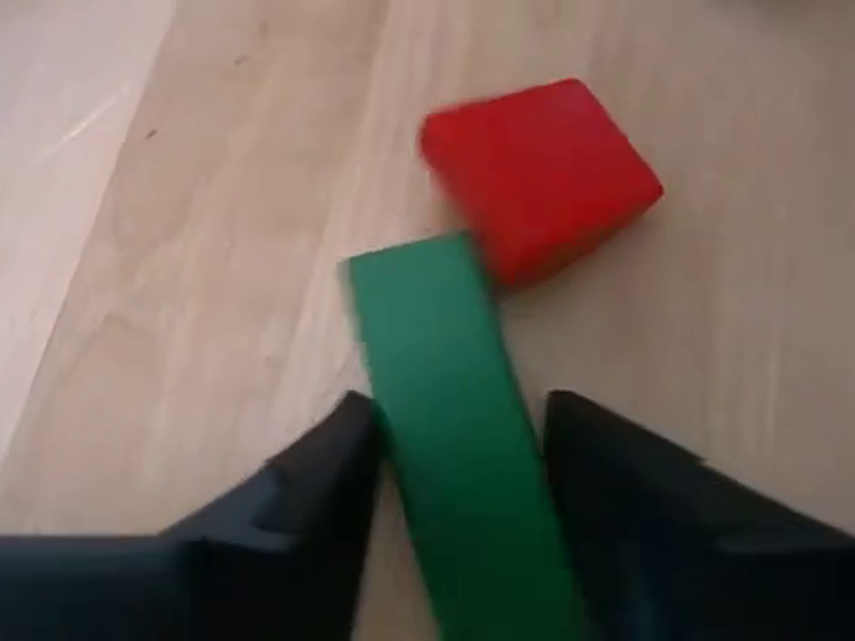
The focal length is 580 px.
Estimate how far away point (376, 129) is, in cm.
10.3
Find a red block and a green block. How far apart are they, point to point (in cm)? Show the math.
Red block: at (549, 180), depth ~ 8.2 cm
Green block: at (485, 535), depth ~ 8.5 cm
Gap in the image plane ~ 5.2 cm
Depth gap = 8.5 - 8.2 = 0.3 cm
Total distance = sqrt(gap in the image plane**2 + depth gap**2) = sqrt(5.2**2 + 0.3**2) = 5.2 cm
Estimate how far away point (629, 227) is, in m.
0.10
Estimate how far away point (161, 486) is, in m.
0.09
